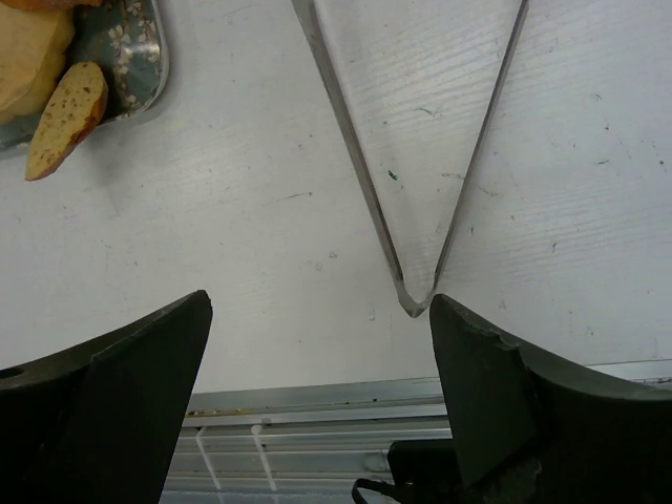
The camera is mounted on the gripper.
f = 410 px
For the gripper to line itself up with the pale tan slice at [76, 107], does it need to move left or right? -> Left.
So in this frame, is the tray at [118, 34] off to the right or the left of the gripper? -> Left.
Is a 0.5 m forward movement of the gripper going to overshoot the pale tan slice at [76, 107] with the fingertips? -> Yes.
